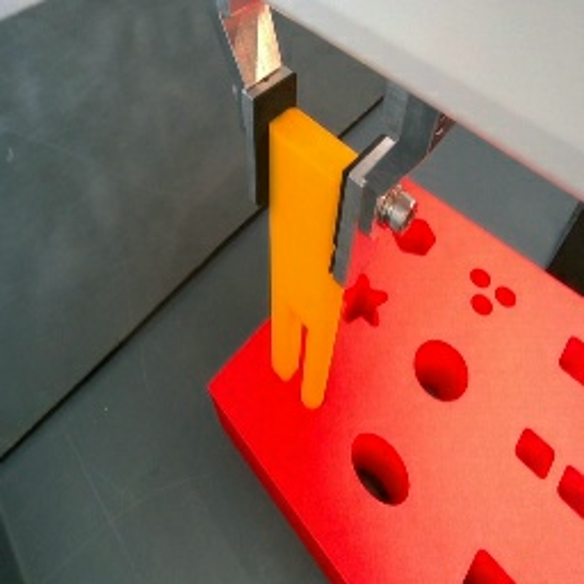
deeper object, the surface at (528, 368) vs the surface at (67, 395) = surface at (67, 395)
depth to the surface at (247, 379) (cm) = 24.5
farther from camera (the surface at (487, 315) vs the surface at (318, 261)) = surface at (487, 315)
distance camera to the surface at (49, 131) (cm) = 28.6
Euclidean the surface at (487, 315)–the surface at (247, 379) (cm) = 17.6
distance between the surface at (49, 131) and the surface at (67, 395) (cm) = 16.4
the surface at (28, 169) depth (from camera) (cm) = 27.9
